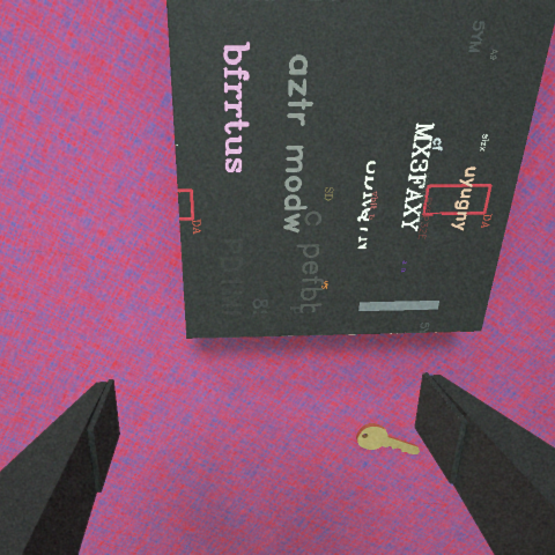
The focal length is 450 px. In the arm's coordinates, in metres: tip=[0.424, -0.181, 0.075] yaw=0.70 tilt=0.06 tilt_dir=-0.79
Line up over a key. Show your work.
Key: pixel (382, 438)
Spot straight below the gripper: (242, 244)
Offset right in the picture ≈ 0.093 m
Offset up in the picture ≈ -0.145 m
Picture right, in the arm's axes = (cos(yaw), sin(yaw)) = (cos(0.70), sin(0.70)) = (0.765, 0.644)
Picture up, in the arm's axes = (-sin(yaw), cos(yaw)) = (-0.644, 0.765)
Move = offset right × picture right + offset up × picture up = 0.093 × (0.765, 0.644) + (-0.145) × (-0.644, 0.765) = (0.165, -0.051) m
New position = tip + move = (0.424, -0.181) + (0.165, -0.051) = (0.589, -0.232) m
Length of the move = √(0.165² + (-0.051)²) = 0.173 m
Lined up already (within 0.02 m)? 0.173 ≥ 0.02, so no
